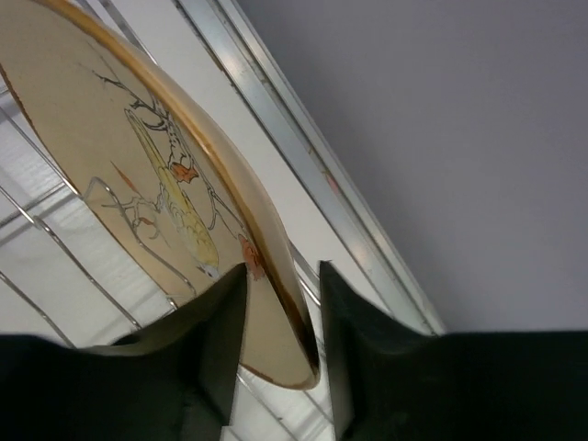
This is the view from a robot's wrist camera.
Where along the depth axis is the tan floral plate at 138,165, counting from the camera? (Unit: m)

0.156

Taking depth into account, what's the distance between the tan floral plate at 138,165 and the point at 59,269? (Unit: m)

0.147

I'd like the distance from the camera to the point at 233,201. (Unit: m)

0.107

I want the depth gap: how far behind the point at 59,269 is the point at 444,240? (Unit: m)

0.051

